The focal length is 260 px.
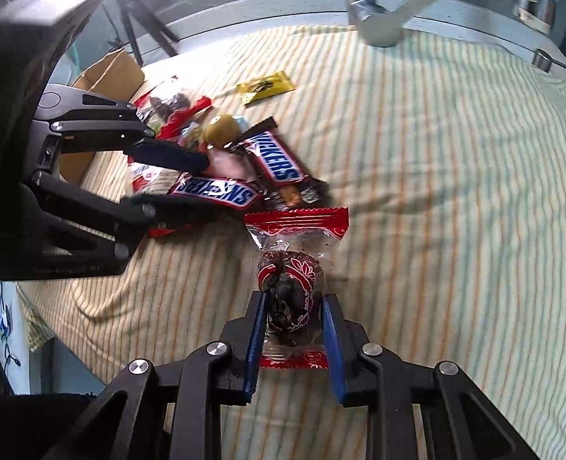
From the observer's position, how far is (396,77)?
18.1cm

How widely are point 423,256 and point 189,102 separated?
0.742 ft

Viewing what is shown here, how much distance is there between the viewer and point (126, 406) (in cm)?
4.8

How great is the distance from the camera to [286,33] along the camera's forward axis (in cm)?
24.7

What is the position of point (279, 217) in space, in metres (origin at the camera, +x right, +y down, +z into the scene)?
(-0.002, -0.006, 0.129)

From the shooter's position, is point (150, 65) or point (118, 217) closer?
point (118, 217)

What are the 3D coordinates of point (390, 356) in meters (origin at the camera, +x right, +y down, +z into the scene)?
(0.034, 0.041, 0.070)

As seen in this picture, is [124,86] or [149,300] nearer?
[149,300]

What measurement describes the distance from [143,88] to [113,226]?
0.308m

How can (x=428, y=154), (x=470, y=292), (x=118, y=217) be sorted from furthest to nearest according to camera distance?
1. (x=428, y=154)
2. (x=470, y=292)
3. (x=118, y=217)

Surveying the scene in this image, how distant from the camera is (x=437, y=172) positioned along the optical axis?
146 mm

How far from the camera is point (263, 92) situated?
0.202 metres

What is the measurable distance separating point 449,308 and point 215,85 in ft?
0.916

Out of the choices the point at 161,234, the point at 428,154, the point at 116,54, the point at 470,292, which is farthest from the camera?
the point at 116,54

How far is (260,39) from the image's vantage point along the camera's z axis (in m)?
0.259

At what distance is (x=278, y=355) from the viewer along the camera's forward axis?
0.384 ft

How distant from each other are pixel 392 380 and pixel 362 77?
0.221m

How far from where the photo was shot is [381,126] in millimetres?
168

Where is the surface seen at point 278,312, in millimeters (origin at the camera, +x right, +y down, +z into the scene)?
(-2, 38, 114)

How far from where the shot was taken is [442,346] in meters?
0.113

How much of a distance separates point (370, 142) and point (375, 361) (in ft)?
0.473

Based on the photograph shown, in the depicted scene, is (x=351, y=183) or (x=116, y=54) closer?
(x=351, y=183)

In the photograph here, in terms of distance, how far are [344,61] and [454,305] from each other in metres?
0.222
